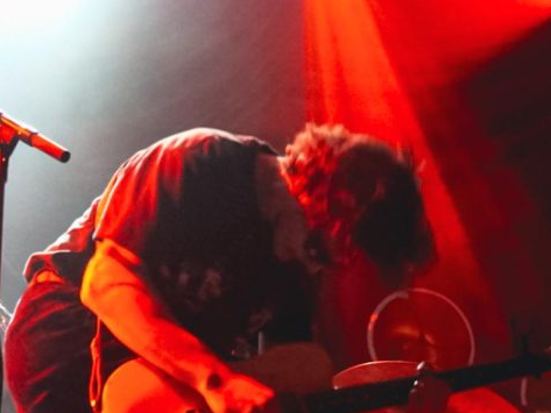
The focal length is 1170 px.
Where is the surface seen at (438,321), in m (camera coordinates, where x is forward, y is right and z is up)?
(5.14, 0.72, -0.51)

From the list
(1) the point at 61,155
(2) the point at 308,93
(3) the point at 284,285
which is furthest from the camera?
(2) the point at 308,93

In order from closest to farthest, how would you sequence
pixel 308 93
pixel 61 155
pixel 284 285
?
1. pixel 61 155
2. pixel 284 285
3. pixel 308 93

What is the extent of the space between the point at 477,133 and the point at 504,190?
0.33 metres

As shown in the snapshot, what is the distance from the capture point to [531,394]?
14.9 ft

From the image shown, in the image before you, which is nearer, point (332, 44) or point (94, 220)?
point (94, 220)

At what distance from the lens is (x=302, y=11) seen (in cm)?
607

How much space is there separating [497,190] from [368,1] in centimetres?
117

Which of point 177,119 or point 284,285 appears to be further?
point 177,119

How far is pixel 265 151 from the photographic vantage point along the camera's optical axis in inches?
138

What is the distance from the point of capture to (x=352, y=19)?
5.97 meters

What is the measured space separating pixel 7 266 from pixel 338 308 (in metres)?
1.80

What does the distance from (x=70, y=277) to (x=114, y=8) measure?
3.17 metres

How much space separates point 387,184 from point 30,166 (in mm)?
2720

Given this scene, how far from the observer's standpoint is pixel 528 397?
4.53 meters

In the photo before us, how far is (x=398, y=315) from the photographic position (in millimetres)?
4973

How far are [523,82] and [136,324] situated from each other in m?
3.42

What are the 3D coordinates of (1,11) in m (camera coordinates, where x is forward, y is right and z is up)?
(6.04, -1.40, 1.00)

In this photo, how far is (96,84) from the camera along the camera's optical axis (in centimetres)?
608

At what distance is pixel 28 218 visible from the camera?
5.86 meters

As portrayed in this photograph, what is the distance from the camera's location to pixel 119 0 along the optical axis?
6087 mm

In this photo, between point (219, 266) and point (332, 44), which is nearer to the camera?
point (219, 266)

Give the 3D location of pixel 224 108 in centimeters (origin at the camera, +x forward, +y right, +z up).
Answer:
(601, -26, 50)
